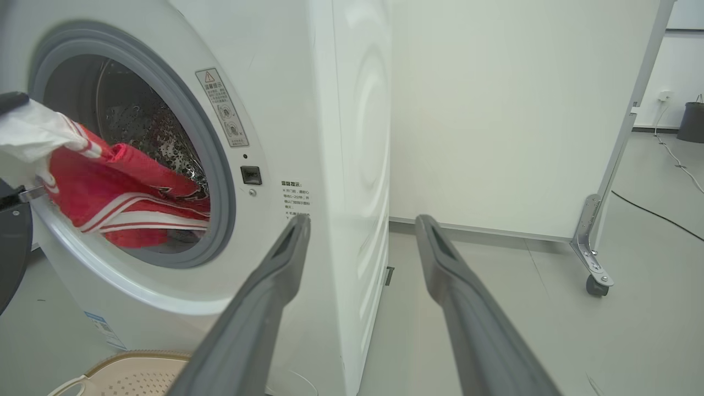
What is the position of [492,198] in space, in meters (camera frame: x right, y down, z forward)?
(0.453, -0.064, 0.837)

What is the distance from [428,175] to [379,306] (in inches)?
17.11

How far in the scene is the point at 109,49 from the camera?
276 mm

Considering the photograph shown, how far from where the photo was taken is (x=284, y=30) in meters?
0.213

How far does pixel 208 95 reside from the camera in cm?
27.3

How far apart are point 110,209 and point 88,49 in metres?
0.178

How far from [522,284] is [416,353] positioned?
1.334ft

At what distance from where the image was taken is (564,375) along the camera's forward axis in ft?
1.748

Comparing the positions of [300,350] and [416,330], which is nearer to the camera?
[300,350]

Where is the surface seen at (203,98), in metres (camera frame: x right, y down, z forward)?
(-0.148, -0.124, 0.276)

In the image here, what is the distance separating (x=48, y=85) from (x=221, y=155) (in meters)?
0.264

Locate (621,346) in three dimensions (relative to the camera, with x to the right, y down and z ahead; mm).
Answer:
(627, 292, 575)

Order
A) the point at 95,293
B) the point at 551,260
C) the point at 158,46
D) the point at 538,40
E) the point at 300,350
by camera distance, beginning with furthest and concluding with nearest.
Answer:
the point at 551,260 → the point at 538,40 → the point at 95,293 → the point at 300,350 → the point at 158,46

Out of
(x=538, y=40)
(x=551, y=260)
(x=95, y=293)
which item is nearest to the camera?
(x=95, y=293)

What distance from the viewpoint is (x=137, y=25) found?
0.256 m

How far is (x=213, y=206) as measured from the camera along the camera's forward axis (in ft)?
1.093

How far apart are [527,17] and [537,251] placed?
687 millimetres

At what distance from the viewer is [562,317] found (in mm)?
659

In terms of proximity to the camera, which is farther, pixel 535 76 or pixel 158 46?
pixel 535 76

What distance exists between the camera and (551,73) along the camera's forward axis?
65.4 cm

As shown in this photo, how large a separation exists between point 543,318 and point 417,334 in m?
0.328

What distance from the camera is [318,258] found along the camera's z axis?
0.309 meters

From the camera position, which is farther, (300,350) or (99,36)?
(300,350)
